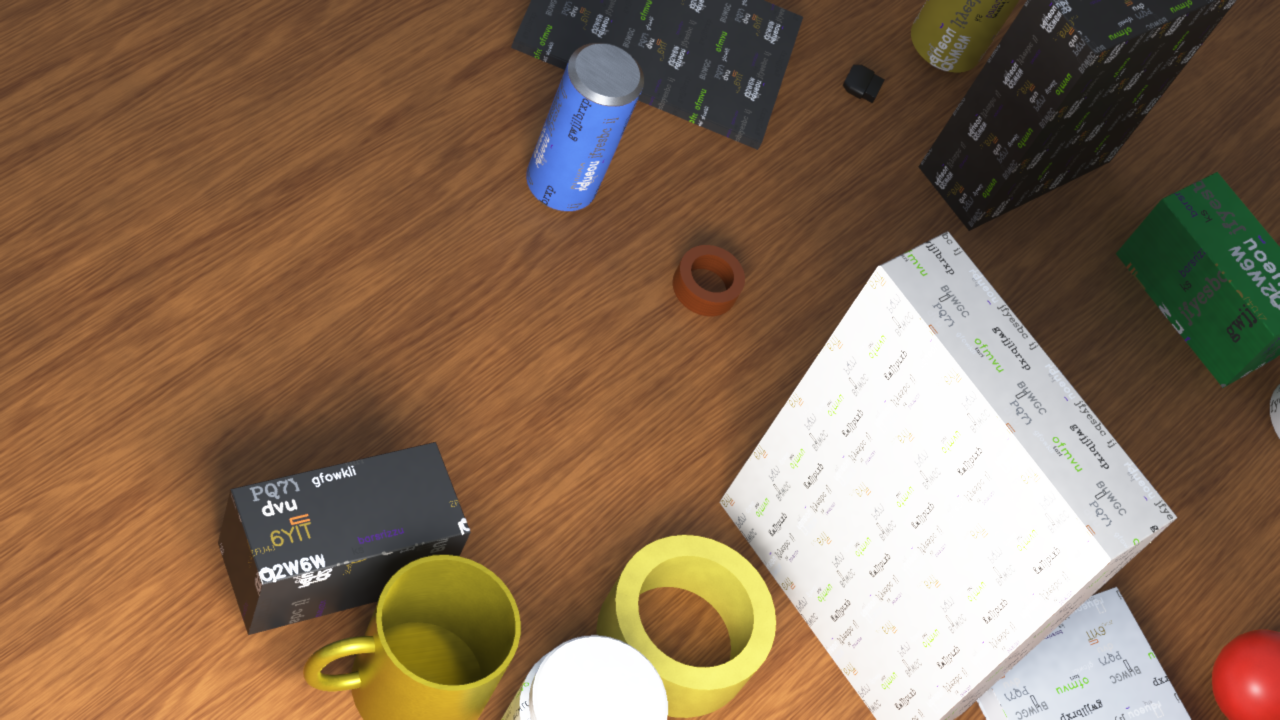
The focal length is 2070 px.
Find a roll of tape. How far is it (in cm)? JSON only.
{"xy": [701, 296], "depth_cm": 145.8}
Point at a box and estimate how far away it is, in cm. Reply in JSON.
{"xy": [938, 491], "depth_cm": 119.3}
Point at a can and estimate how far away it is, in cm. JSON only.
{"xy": [584, 126], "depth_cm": 140.0}
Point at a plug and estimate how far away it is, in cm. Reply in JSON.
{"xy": [863, 83], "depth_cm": 161.6}
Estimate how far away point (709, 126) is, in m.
1.56
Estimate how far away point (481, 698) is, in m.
1.21
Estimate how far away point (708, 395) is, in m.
1.44
